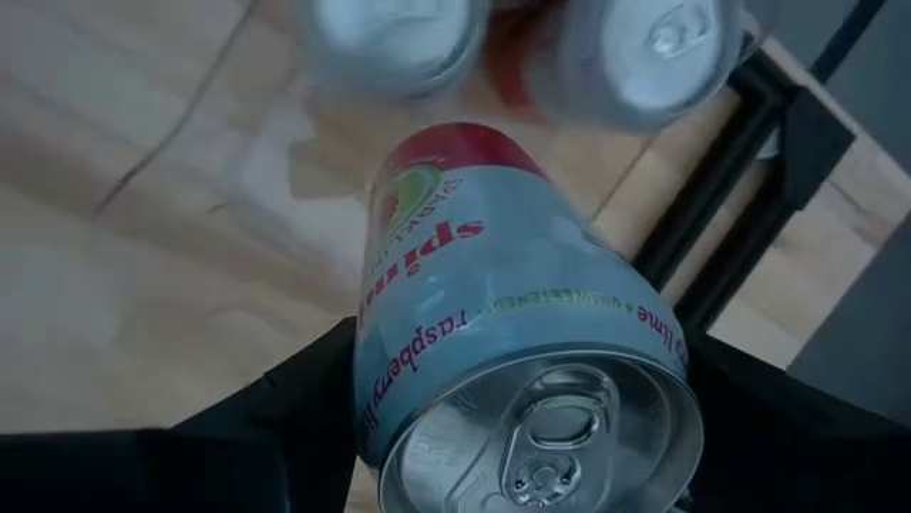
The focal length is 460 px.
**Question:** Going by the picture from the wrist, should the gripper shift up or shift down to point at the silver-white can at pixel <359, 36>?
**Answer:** up

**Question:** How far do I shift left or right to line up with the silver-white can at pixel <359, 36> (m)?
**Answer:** left 0.046

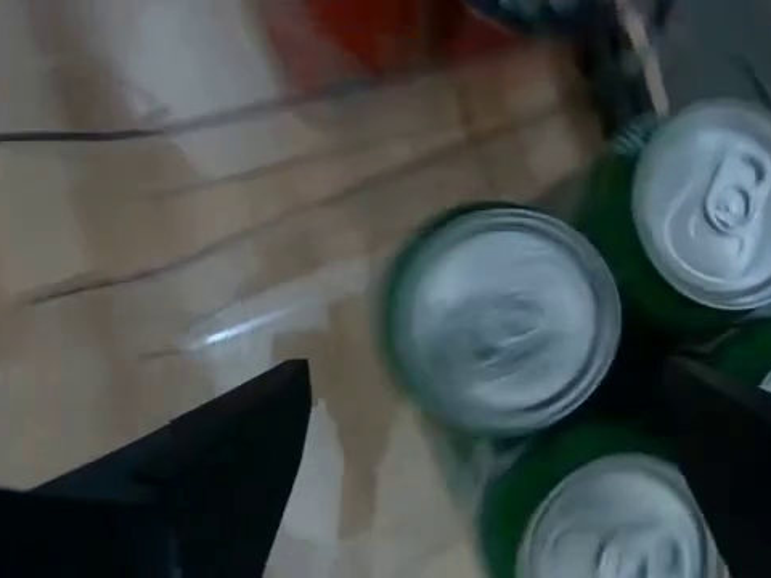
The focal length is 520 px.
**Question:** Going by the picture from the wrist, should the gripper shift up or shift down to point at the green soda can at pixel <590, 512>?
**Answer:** down

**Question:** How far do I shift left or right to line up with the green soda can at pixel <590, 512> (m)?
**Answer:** right 0.030

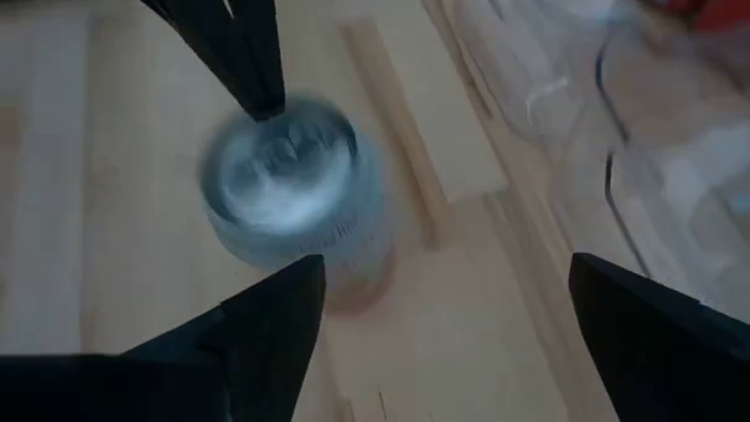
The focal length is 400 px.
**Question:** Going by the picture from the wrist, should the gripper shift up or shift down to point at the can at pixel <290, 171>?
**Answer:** up

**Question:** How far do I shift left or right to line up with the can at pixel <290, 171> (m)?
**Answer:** left 0.044

